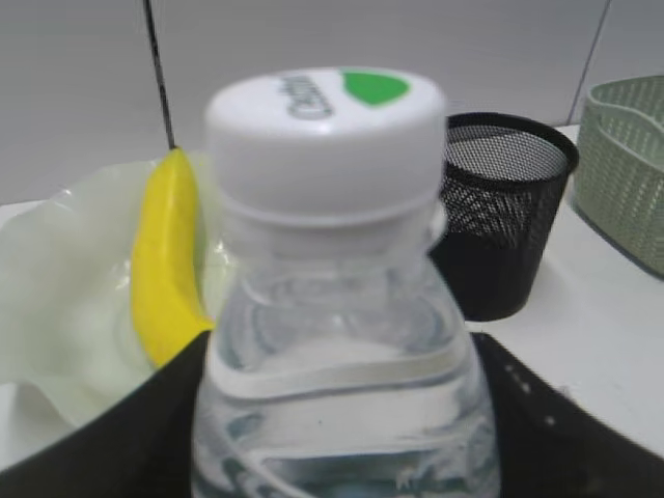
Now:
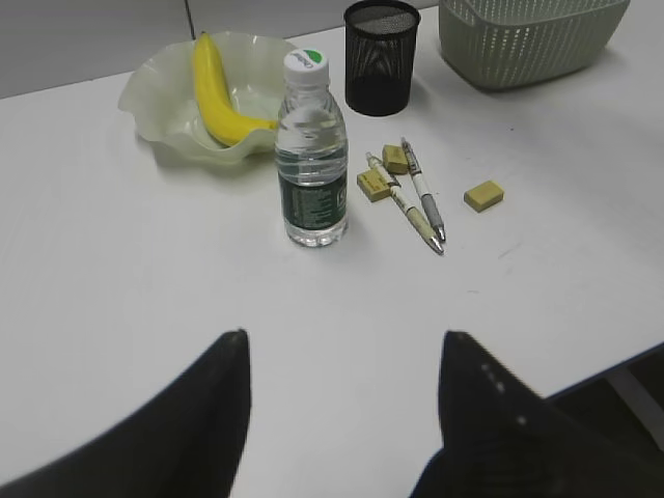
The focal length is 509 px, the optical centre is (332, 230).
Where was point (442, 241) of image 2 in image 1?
out of view
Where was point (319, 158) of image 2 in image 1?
out of view
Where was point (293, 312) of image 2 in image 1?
out of view
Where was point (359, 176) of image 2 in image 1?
out of view
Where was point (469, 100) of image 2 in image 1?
[646, 299]
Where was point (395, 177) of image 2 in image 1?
out of view
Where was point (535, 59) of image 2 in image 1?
out of view
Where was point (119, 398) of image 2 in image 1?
out of view
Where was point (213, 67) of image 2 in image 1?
[174, 211]
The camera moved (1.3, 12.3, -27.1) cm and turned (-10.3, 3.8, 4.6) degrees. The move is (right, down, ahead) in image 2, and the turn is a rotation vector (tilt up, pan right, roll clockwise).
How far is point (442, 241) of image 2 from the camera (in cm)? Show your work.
In image 1: out of view, so can't triangulate
Estimated depth ≈ 45.7 cm
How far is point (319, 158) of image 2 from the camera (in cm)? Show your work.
In image 1: out of view, so can't triangulate
Estimated depth ≈ 38.1 cm
